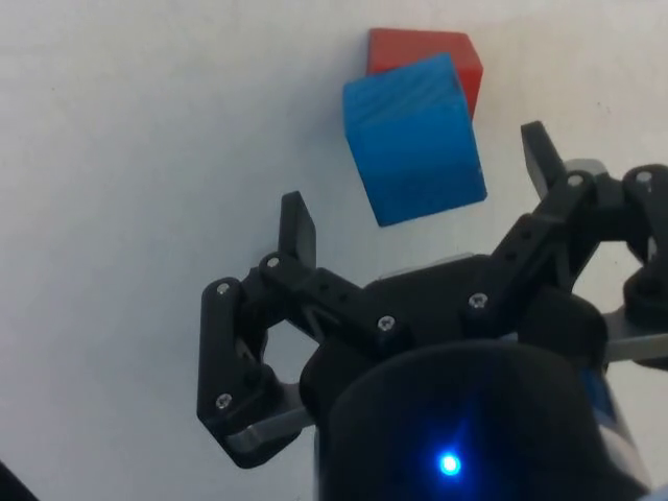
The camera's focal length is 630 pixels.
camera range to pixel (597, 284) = 17 inches
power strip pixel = no power strip in view
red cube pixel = (408, 48)
